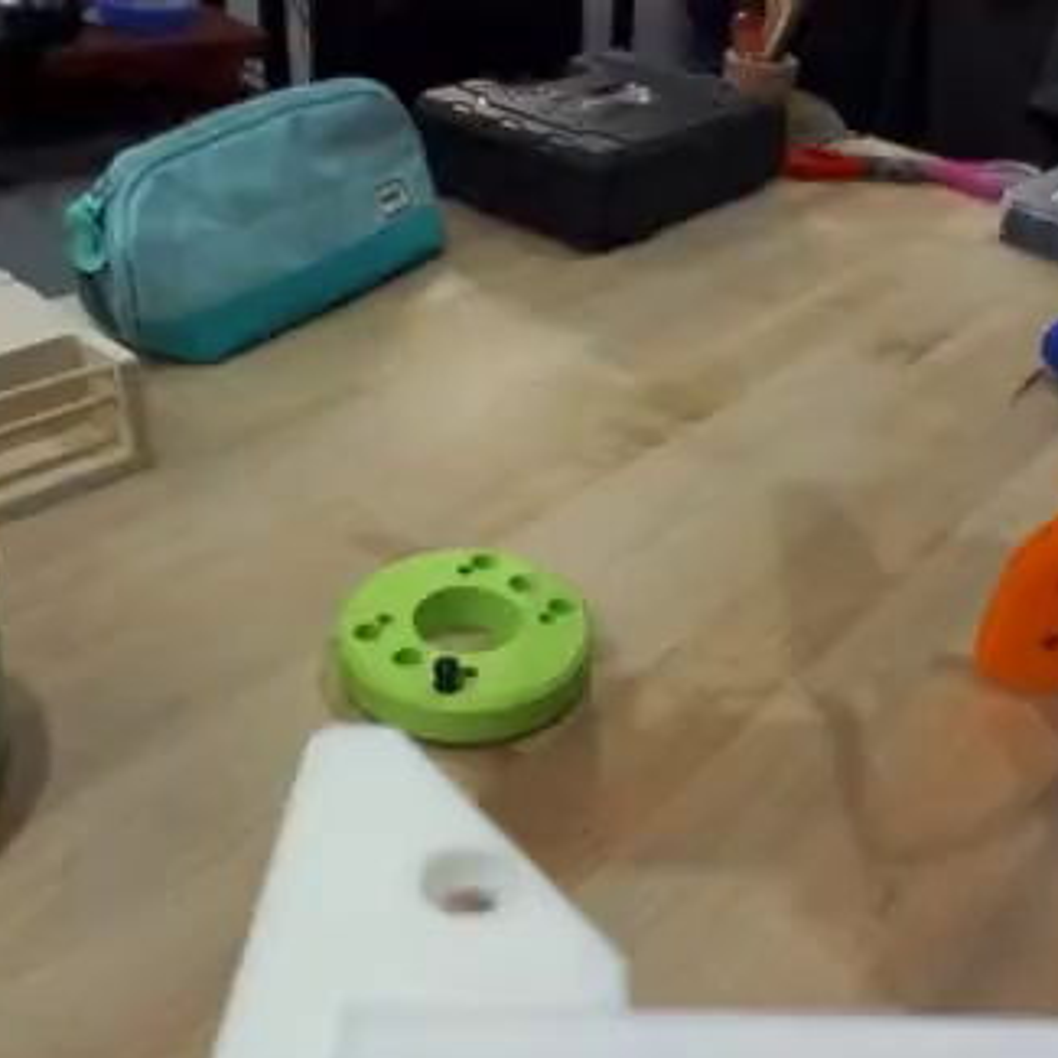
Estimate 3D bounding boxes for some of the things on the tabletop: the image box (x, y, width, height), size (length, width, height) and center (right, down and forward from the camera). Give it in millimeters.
green round disc: [335, 550, 257, 195]; [85, 82, 25]; [-23, 44, 418] mm

